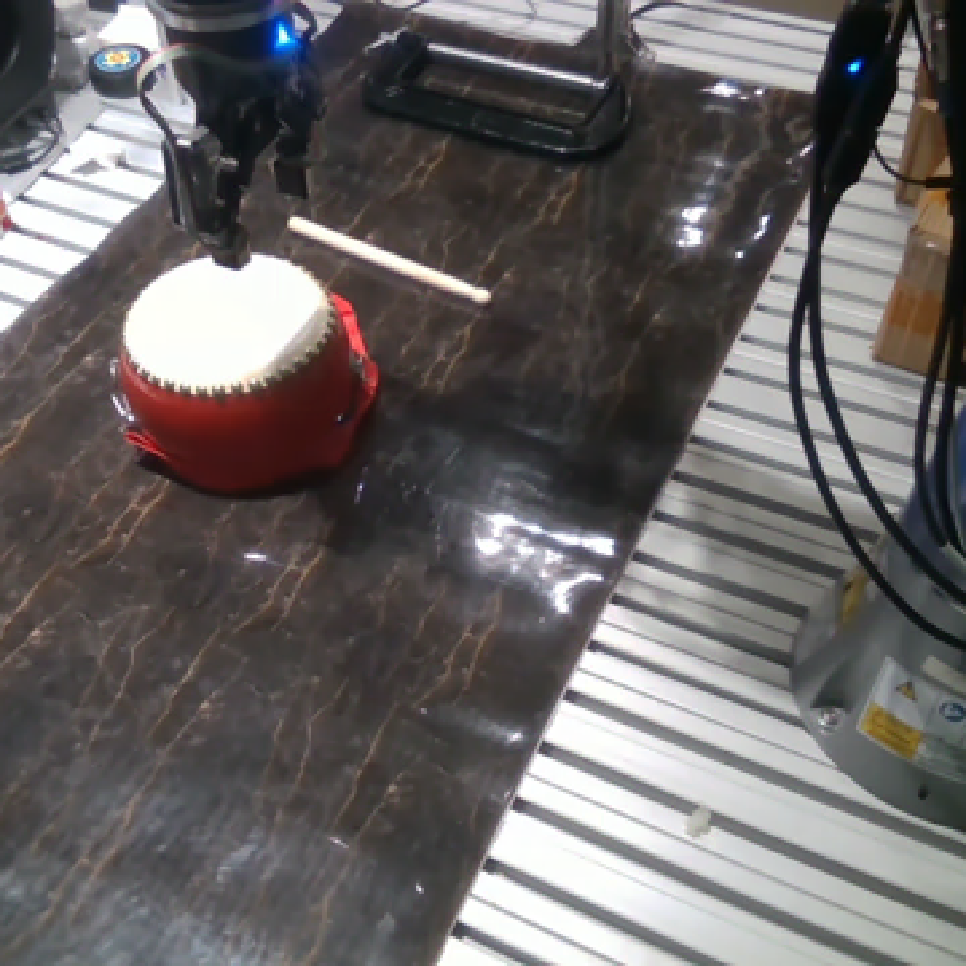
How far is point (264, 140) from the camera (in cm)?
79.1
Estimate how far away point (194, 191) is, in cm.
74.4
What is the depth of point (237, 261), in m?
0.81
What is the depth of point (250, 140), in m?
0.76
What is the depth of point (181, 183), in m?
0.74
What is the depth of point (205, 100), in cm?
73.5
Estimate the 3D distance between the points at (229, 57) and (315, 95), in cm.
12.4
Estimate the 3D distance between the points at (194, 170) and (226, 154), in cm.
3.8
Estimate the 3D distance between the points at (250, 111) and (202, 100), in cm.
3.9
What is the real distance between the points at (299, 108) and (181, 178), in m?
0.13
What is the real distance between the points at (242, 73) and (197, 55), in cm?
2.8
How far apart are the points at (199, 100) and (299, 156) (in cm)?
11.7
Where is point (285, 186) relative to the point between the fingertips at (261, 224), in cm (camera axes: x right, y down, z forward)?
1.4, -3.2, 2.5
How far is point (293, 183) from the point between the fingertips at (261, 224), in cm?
4.2
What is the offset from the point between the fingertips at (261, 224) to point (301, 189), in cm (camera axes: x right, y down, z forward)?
2.6, -2.8, 1.9
